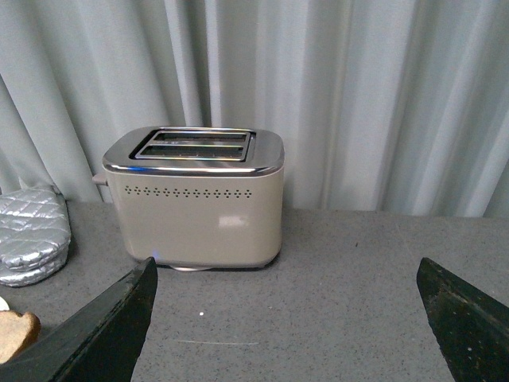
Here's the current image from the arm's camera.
Interpolating halfway from the bread located at (20, 329) toward the toaster located at (196, 191), is the new point to the right or left of where you started? Answer: right
Using top-left origin pixel coordinates, which of the bread located at (20, 329) or the toaster located at (196, 191) has the minimum vertical coordinate? Answer: the toaster
If the image were spun a whole turn in its own plane, would the toaster located at (196, 191) lie to the right or left of the bread located at (20, 329)? Answer: right
